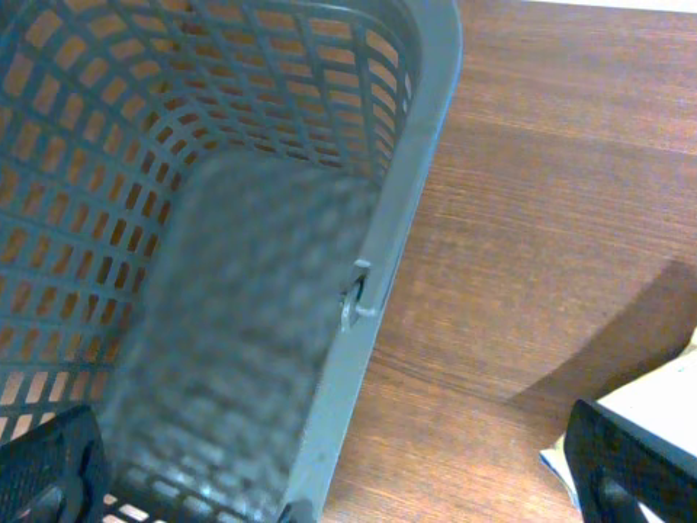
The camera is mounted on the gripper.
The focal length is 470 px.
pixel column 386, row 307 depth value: 0.47 meters.
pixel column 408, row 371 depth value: 0.45 meters.
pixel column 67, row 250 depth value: 0.39 meters.
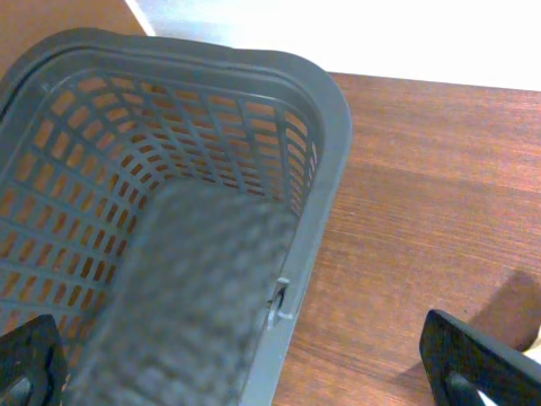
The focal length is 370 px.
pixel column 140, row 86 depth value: 0.34 meters.
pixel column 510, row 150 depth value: 0.51 meters.
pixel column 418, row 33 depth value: 0.49 meters.
